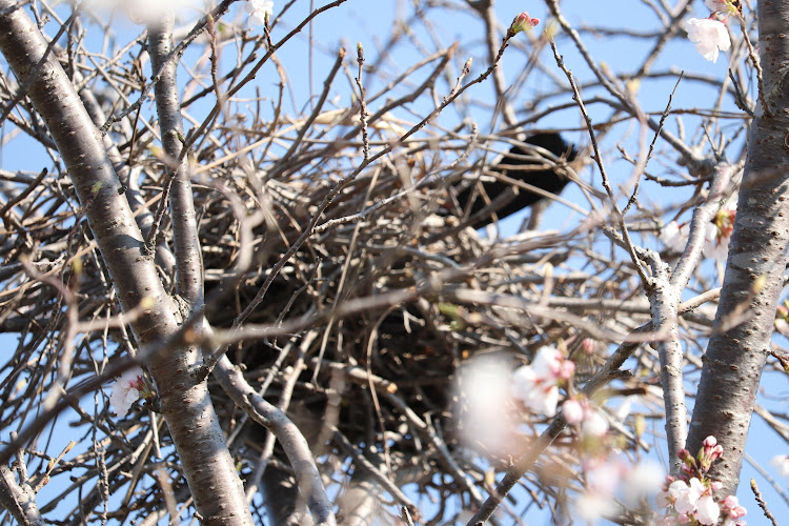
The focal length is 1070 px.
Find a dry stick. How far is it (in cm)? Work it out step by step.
Location: (339, 189)
Edge pixels: (206, 372), (509, 32)
Span in pixels = √((509 - 206)² + (372 - 32)²) = 455 px
True span ≈ 45.0 cm
Depth = focal length × true span / span in pixels = 1070 × 45.0 / 455 = 105.8 cm
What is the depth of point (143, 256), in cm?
114.7
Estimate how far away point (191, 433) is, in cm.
112.8
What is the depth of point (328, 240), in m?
1.57
